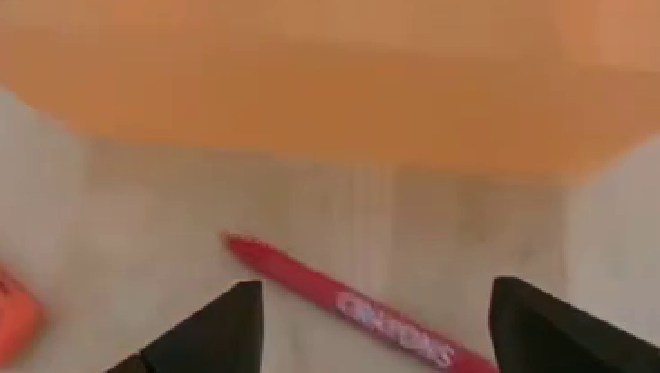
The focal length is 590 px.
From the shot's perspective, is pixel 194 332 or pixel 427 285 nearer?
pixel 194 332

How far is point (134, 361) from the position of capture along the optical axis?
71 mm

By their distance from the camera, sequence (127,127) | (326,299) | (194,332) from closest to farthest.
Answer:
(194,332) < (326,299) < (127,127)

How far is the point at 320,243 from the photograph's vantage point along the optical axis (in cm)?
16.3

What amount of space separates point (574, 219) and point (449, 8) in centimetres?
7.8

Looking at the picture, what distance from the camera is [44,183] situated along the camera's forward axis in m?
0.17

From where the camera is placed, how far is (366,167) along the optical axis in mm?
171

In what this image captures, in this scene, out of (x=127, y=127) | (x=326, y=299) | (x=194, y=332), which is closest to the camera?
(x=194, y=332)

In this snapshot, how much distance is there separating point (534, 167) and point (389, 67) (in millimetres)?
53

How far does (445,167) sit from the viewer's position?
0.17 metres

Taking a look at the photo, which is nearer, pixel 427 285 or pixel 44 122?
pixel 427 285

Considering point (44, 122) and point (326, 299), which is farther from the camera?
point (44, 122)

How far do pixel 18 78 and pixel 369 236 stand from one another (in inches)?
4.89

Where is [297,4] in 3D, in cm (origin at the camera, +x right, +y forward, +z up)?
(-1.1, 19.3, 6.0)

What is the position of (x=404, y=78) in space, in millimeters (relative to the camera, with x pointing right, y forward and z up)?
(23, 181, 33)

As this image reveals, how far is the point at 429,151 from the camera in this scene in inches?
6.78

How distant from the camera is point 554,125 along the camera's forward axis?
17.3 cm

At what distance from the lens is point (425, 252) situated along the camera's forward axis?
0.16 m

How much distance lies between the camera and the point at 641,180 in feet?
0.55

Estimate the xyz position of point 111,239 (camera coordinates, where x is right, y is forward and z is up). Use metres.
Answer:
(-0.063, 0.166, -0.015)

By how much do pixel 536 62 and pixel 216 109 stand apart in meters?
0.10

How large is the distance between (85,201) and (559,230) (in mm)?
136

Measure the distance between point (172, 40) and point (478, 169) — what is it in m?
0.10
